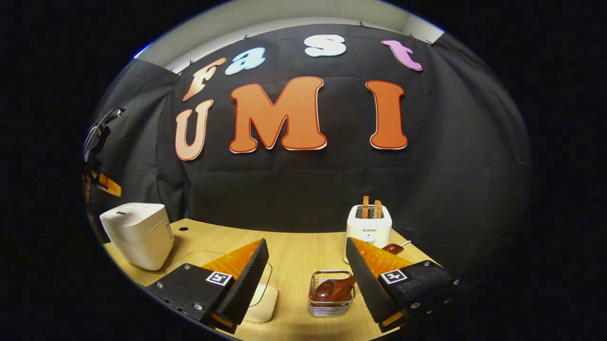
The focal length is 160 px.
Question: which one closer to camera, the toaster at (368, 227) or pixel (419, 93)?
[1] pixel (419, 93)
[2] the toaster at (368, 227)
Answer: [2] the toaster at (368, 227)

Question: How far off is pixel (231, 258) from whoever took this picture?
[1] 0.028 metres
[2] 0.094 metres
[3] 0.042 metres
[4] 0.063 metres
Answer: [2] 0.094 metres

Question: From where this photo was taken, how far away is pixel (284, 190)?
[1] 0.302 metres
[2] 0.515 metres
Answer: [2] 0.515 metres

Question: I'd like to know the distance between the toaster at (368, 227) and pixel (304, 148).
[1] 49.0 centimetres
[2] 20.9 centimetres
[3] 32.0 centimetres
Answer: [3] 32.0 centimetres

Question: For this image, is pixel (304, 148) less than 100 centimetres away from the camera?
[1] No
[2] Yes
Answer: [2] Yes

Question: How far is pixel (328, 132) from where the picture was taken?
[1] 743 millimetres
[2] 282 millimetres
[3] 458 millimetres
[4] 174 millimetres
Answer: [3] 458 millimetres

